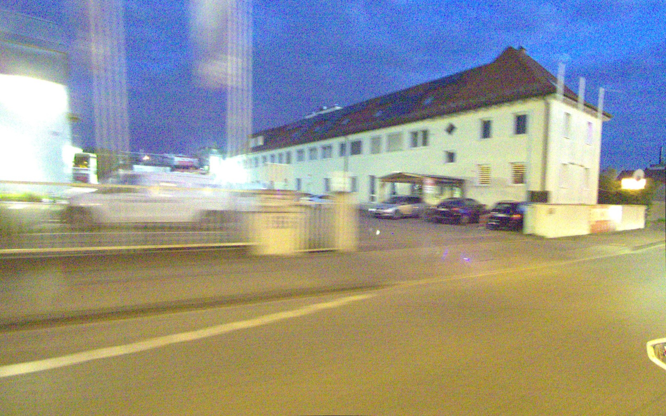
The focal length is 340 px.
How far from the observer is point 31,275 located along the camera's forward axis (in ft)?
18.7

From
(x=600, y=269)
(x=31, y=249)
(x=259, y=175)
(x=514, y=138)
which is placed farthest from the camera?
(x=259, y=175)

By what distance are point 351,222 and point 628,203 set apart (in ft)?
84.2

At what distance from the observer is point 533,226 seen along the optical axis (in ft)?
48.6

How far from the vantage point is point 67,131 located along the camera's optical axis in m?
26.9

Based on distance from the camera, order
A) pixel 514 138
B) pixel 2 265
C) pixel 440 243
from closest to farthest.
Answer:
pixel 2 265 < pixel 440 243 < pixel 514 138

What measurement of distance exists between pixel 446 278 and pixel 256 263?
4080 mm

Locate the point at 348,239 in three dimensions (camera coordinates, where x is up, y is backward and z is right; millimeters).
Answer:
(-729, -8968, 340)

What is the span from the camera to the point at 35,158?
2559cm

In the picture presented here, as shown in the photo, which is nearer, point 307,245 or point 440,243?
point 307,245

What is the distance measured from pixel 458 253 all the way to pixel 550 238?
7.12 metres

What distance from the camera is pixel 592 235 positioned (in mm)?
16781

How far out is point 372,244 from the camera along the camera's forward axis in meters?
10.3

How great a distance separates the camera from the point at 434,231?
1493 centimetres

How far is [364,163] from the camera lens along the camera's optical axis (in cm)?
3239

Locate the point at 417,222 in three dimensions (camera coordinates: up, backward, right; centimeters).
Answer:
(-67, -1980, 474)

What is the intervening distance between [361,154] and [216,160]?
37.8 m

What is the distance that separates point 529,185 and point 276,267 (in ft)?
61.7

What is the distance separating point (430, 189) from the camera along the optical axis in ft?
70.6

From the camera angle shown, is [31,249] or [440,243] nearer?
[31,249]

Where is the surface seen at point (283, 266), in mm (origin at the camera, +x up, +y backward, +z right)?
(-1148, -7319, -1114)

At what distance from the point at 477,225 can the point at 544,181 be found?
4.93 m

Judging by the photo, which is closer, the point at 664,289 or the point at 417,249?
the point at 664,289
